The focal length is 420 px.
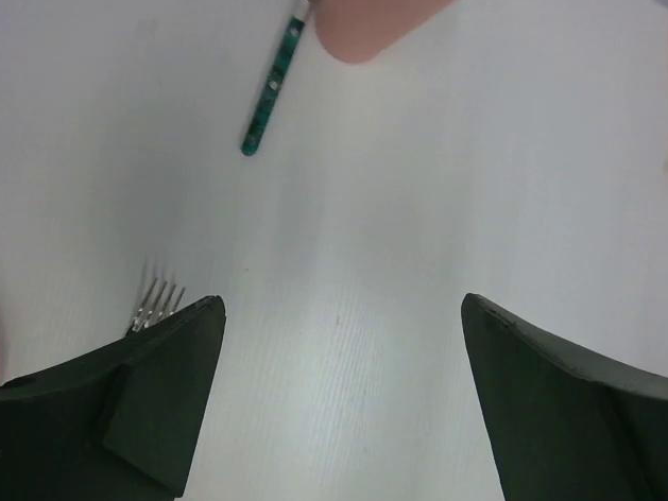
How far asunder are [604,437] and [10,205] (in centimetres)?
32.9

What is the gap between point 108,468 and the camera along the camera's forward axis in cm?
7.9

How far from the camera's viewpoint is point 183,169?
0.302 m

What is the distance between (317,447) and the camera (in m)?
0.335

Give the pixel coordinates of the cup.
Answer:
(365, 22)

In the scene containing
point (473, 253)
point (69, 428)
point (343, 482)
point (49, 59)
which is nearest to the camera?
point (69, 428)

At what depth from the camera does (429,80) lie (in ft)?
1.215

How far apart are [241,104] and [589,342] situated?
42.0 cm

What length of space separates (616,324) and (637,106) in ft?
0.811

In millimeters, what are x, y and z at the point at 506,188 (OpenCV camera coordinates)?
(167, -60, 399)

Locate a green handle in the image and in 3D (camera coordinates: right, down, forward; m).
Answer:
[268, 98], at (-0.050, -0.116, 0.317)

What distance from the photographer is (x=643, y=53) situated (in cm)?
46.5

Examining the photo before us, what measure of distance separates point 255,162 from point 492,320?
24.3cm

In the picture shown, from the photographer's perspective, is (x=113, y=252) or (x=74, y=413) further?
(x=113, y=252)

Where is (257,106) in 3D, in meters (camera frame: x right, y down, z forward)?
(-0.058, -0.110, 0.317)

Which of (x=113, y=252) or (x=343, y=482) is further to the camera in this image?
(x=343, y=482)

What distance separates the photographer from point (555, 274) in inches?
16.53

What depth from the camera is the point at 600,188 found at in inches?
17.39

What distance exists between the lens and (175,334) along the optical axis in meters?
0.109
